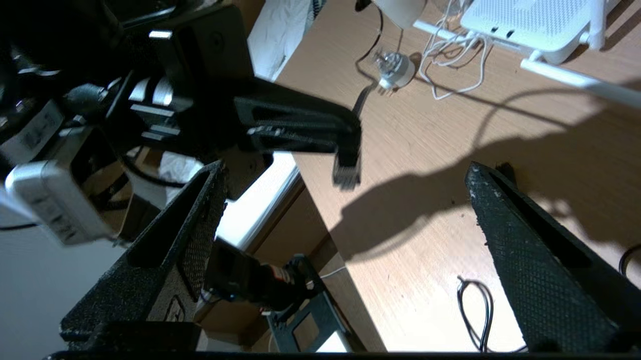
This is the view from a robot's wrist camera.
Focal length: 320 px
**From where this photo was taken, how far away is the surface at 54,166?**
~13.5 cm.

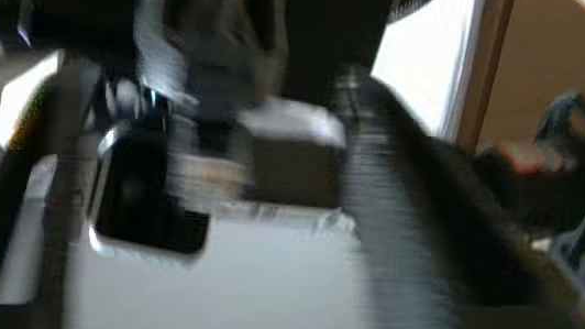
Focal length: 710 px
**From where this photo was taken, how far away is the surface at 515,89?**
~167.2 cm.

